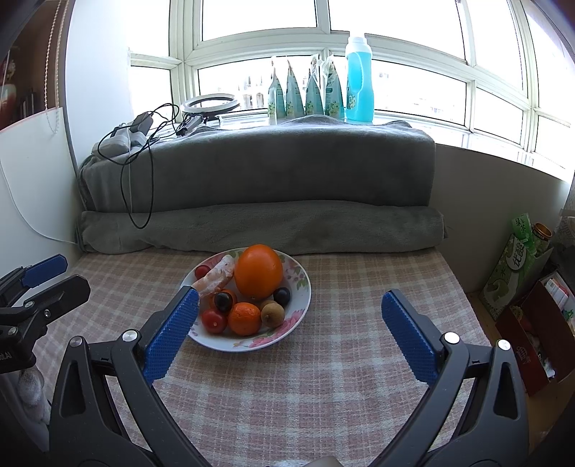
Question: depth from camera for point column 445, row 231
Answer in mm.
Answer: 333 millimetres.

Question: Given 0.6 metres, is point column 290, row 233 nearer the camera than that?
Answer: Yes.

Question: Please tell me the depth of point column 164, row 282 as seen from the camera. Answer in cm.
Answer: 32.8 centimetres.

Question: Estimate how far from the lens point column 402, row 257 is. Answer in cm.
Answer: 34.9 centimetres.

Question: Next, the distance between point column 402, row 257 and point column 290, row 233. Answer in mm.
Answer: 200 millimetres.

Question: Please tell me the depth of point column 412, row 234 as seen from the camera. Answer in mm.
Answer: 338 millimetres.

